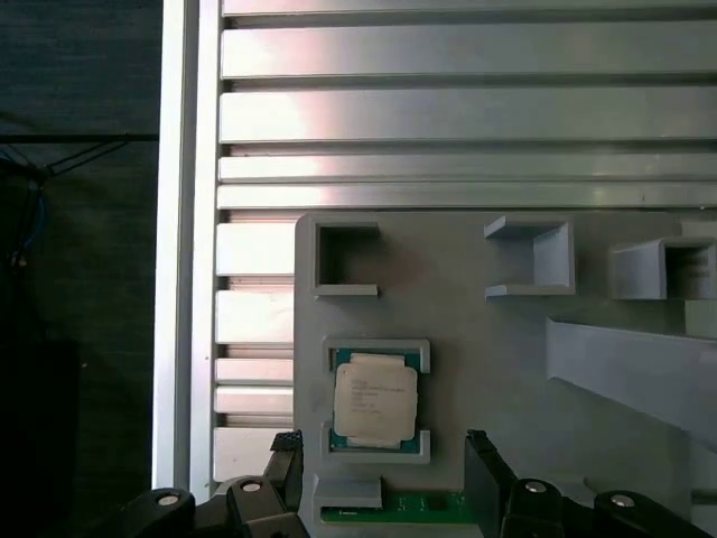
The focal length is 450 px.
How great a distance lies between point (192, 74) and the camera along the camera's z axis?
271 millimetres

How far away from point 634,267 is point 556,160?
0.245 ft

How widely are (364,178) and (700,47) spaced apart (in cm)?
21.0

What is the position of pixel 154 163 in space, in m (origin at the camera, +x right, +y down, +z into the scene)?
(-0.522, -0.285, 1.141)

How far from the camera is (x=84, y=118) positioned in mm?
1167

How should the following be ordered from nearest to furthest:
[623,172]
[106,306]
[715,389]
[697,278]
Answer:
1. [715,389]
2. [697,278]
3. [623,172]
4. [106,306]

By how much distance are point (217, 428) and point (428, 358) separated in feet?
0.42

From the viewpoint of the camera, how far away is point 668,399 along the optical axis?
0.484ft

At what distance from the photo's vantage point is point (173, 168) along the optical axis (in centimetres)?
26.6

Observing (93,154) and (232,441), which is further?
(93,154)

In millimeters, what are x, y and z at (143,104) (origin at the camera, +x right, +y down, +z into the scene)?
(-558, -444, 1159)

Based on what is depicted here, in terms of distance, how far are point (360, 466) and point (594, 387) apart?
5.01 inches

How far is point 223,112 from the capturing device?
26.8 centimetres

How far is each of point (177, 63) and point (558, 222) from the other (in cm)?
23.8

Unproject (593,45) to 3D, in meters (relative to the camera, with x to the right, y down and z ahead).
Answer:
(0.140, -0.135, 0.259)

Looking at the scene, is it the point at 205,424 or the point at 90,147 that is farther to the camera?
the point at 90,147

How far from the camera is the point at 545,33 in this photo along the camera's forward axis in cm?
26.1

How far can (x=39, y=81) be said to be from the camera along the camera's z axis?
118.2cm

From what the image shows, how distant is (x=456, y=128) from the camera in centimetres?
26.0

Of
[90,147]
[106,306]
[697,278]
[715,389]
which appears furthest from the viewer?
[106,306]

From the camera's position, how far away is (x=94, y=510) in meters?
1.10

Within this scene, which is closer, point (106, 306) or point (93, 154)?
point (93, 154)

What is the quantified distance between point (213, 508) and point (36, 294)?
129.3cm
